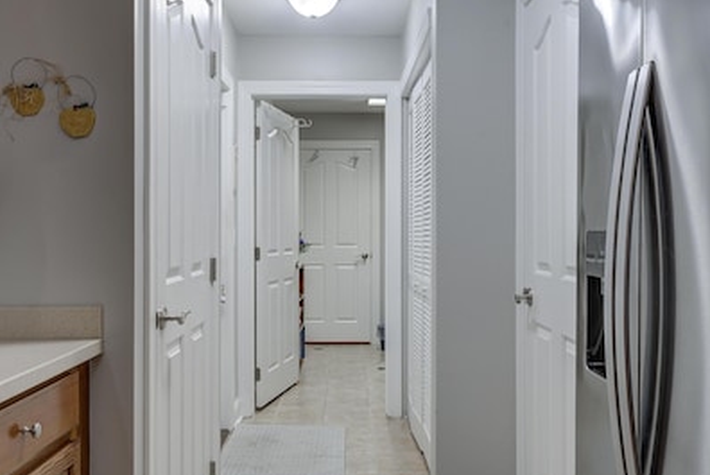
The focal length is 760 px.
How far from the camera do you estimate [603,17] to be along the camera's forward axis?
4.77 feet

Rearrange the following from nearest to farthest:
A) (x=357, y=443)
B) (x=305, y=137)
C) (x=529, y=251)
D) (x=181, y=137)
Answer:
(x=181, y=137), (x=529, y=251), (x=357, y=443), (x=305, y=137)

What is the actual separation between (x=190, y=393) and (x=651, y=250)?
1.72 meters

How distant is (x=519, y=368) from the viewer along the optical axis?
289 cm

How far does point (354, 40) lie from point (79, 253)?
3382 mm

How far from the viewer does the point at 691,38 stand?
1.08 m

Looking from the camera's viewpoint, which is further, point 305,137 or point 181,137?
point 305,137

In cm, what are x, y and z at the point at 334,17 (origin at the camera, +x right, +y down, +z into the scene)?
(-12, -128, 444)

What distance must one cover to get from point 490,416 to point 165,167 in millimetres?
1615

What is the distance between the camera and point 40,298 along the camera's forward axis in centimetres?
176

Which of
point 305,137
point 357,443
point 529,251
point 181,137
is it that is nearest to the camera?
point 181,137

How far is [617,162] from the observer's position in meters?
1.21

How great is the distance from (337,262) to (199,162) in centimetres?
553

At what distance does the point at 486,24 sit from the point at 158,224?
162 cm

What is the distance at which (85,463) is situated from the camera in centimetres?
173

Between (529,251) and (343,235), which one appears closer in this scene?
(529,251)

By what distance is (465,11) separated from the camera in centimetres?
296

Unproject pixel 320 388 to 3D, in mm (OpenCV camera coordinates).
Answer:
(-264, 1135, 5676)

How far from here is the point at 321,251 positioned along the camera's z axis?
8087 mm

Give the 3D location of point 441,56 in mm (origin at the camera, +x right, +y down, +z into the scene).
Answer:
(335, -699, 2949)

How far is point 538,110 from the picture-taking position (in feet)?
8.78

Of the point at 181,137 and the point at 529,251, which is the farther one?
the point at 529,251

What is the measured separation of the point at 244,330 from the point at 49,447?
3.14 m
